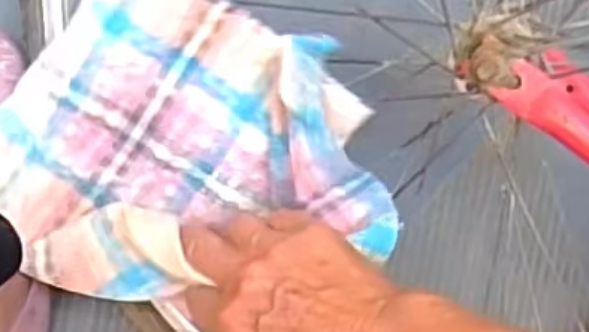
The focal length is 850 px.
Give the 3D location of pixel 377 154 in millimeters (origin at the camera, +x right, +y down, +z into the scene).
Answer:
(65, -9, 678)

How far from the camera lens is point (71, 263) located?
0.50m

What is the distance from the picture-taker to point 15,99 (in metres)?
0.54

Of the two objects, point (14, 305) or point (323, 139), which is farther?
point (14, 305)

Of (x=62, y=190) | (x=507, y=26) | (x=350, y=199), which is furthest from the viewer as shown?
(x=62, y=190)

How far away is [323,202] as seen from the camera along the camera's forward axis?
0.48m

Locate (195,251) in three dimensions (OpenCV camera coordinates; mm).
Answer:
(-55, 47, 463)

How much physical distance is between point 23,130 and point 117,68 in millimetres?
76

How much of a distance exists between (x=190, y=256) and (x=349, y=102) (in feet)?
0.40

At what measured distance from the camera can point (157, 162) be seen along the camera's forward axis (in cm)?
51.6

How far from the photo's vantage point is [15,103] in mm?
536

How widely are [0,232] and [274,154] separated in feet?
0.57

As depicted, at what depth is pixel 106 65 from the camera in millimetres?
495

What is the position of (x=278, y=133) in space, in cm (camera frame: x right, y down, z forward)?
(-0.9, -1.8, 48.4)

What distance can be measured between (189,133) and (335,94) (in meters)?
0.09

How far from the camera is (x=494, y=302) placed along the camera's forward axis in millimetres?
662

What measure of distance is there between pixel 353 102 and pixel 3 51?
25.3 cm

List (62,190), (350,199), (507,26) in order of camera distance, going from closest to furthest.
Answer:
(507,26) < (350,199) < (62,190)

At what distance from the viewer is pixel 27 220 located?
0.53 meters

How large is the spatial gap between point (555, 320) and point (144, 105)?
379mm

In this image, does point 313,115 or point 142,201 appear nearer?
point 313,115

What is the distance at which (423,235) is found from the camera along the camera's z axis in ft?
2.17
